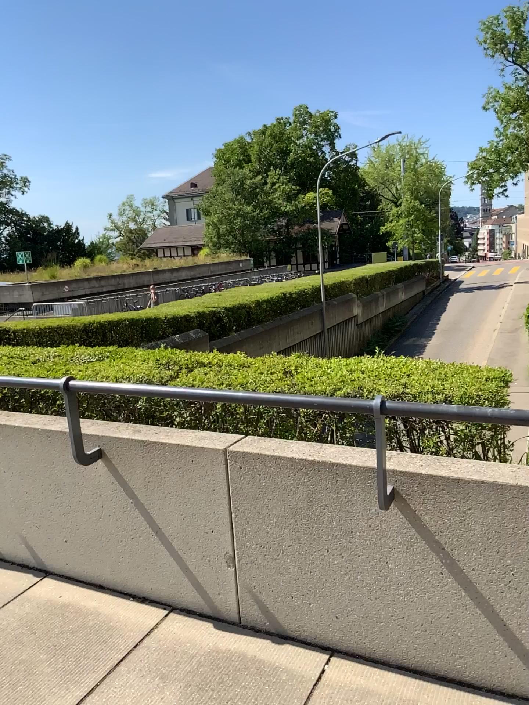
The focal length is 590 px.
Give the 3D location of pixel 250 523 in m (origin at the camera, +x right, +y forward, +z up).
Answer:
(-0.05, 2.36, -0.72)

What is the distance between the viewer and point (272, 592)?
94.1 inches

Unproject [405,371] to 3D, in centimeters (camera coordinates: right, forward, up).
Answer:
(79, 329, -15)

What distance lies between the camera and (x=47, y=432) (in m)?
2.84

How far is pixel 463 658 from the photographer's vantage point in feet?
6.78

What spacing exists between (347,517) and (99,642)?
1.16 meters

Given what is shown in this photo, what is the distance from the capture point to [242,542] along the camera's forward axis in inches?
94.6

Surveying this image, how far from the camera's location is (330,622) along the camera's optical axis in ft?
7.53

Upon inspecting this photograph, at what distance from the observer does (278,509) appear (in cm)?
229

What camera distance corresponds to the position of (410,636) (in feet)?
7.07

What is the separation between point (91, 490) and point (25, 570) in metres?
0.67

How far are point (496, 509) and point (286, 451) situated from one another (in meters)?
0.76

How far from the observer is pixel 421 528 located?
2.04 metres

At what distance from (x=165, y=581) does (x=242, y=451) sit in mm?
794

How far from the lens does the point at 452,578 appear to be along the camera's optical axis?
203cm

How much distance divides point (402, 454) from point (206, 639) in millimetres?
1131

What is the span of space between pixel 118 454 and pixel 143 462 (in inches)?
5.6

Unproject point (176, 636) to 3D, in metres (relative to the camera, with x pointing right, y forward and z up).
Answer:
(-0.36, 2.42, -1.20)
